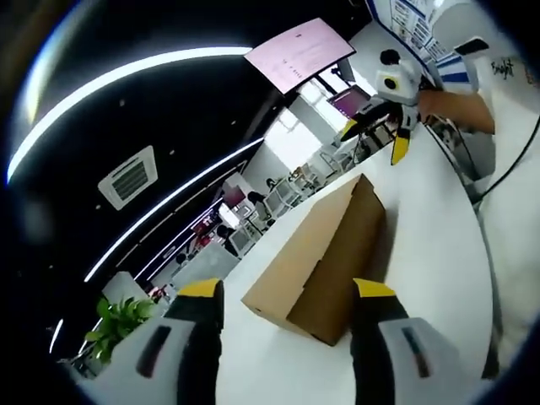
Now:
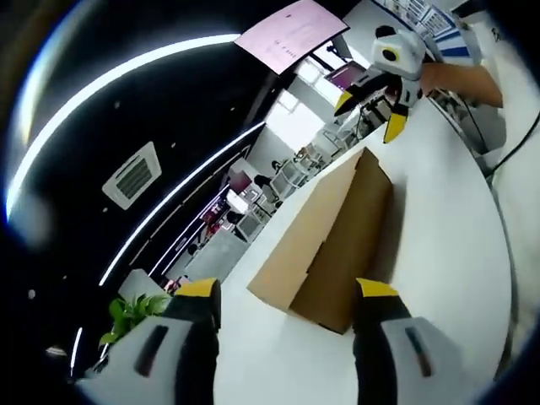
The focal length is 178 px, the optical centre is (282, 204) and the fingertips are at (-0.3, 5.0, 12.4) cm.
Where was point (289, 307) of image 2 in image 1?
[286, 318]
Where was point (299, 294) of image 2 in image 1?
[296, 307]
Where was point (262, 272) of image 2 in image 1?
[258, 285]
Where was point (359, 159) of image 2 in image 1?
[355, 185]
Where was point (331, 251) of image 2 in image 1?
[324, 270]
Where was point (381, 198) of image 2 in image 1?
[374, 222]
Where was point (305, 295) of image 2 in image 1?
[302, 305]
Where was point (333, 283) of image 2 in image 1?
[326, 297]
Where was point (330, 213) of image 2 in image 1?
[326, 234]
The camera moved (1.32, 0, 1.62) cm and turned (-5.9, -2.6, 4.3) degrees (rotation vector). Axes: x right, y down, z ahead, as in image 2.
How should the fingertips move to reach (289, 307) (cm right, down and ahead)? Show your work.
In image 1: (286, 318)
Lens distortion: too large to triangulate
Depth: about 14.6 cm
Right of the camera: about 0.6 cm
Down from the camera: about 9.5 cm
Offset = (right, down, depth) - fingertips = (0.6, 9.5, 14.6) - (-0.3, 5.0, 12.4) = (0.9, 4.5, 2.2) cm
Between the fingers? no
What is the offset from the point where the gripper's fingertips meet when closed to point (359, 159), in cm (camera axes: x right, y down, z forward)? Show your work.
In image 1: (355, 185)
Lens distortion: small
Corrected for the turn = (355, 185) rotated by (5.9, 2.6, -4.3) degrees = (364, 160)
Disparity in x = 364 - 359 = 5 px, too small to triangulate
Depth: about 27.7 cm
Right of the camera: about 12.9 cm
Down from the camera: about -7.7 cm
Offset = (right, down, depth) - fingertips = (12.9, -7.7, 27.7) - (-0.3, 5.0, 12.4) = (13.2, -12.7, 15.3) cm
Between the fingers? no
